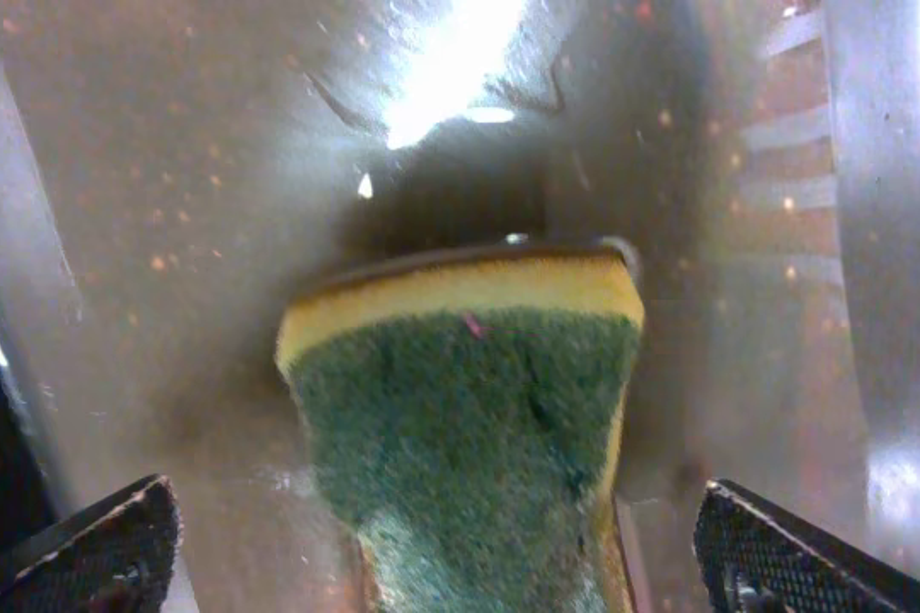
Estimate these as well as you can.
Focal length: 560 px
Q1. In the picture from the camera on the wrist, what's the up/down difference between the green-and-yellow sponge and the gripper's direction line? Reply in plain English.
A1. To line the gripper up with the green-and-yellow sponge in its own frame, it must move 2.2 cm up.

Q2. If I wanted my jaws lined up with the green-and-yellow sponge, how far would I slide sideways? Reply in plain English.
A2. To line the gripper up with the green-and-yellow sponge, it needs to move 0.5 cm to the right.

